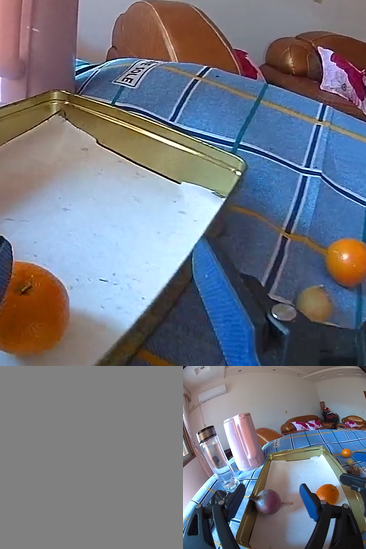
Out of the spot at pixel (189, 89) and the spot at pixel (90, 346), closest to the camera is the spot at pixel (90, 346).
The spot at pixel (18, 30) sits 26.8 cm from the camera.
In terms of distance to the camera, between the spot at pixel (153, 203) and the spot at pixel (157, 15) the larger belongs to the spot at pixel (157, 15).
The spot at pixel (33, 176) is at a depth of 25.7 cm.
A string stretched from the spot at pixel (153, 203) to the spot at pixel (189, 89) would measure 17.7 cm.
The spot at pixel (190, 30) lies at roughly 123.6 cm from the camera.
